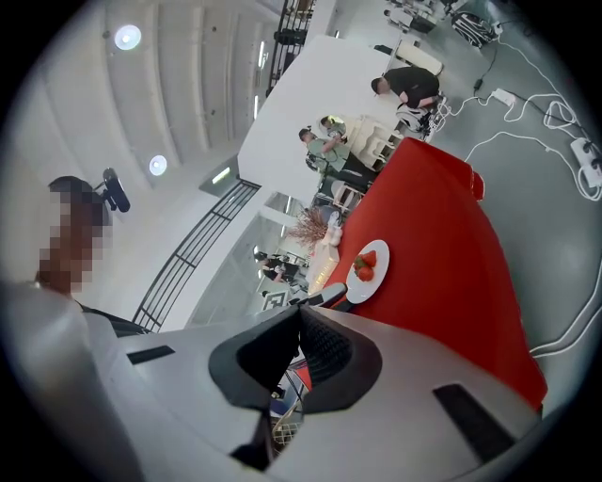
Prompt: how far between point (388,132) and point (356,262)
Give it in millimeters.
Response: ~2821 millimeters

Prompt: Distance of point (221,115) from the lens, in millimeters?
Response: It's 4075 millimeters away.

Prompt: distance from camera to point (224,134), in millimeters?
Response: Looks like 4817 millimeters.

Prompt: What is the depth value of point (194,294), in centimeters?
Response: About 238.9 centimeters.

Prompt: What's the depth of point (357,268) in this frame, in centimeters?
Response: Roughly 28.7 centimeters.

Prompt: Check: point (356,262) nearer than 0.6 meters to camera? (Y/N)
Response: Y

